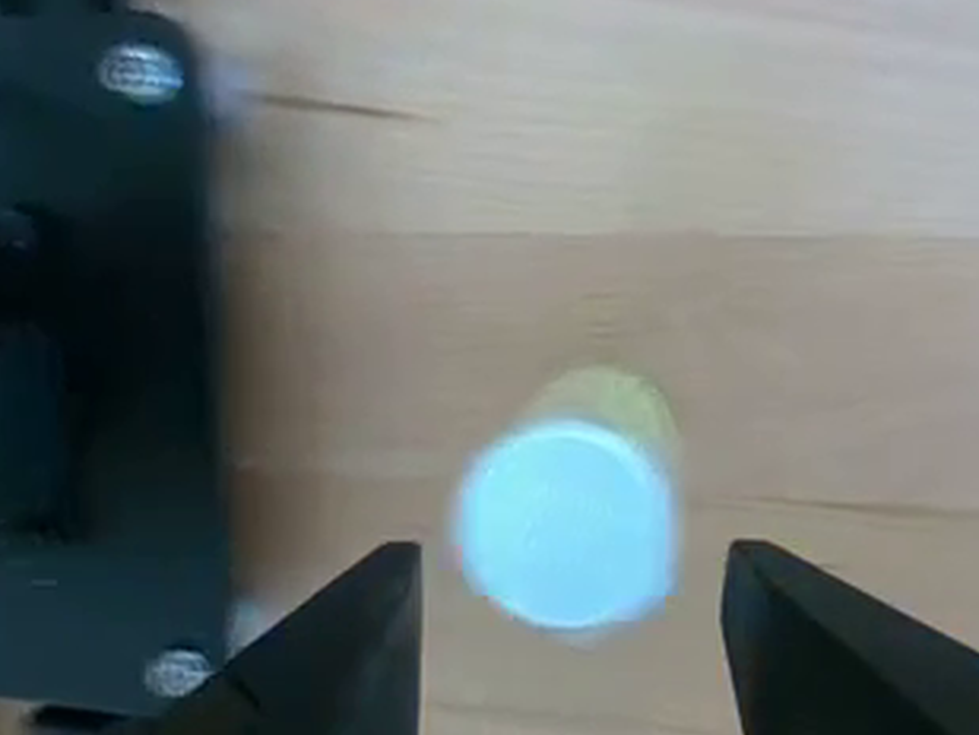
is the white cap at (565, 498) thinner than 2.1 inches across yes
